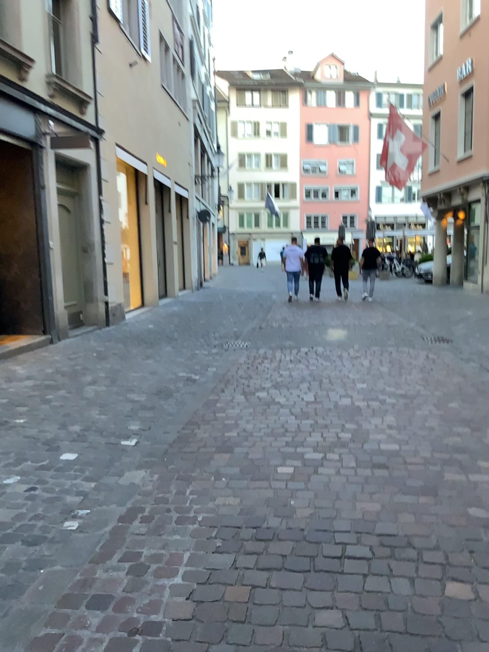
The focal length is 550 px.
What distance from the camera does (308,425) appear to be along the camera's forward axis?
13.1 ft

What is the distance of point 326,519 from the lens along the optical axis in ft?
8.36

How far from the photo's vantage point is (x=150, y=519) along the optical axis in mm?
2637

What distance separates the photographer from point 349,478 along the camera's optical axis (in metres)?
3.01

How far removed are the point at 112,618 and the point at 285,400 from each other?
9.69 feet

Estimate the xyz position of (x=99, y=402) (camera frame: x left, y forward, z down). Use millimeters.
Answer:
(1246, 4719, 723)

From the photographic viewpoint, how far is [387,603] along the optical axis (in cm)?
193

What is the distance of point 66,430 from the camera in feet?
13.1

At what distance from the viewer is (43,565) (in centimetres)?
228

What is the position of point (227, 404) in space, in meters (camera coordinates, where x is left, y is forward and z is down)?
(0.14, 4.65, 0.73)

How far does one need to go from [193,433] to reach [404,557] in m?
2.02

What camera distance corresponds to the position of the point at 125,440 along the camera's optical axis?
3.81m

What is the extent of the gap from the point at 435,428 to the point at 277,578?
2.15 metres

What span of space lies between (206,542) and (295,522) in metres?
0.43

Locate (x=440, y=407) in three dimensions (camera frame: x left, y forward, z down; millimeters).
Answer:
(-1568, 4340, 705)

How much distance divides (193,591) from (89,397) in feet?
10.1

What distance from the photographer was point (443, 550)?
2262 mm
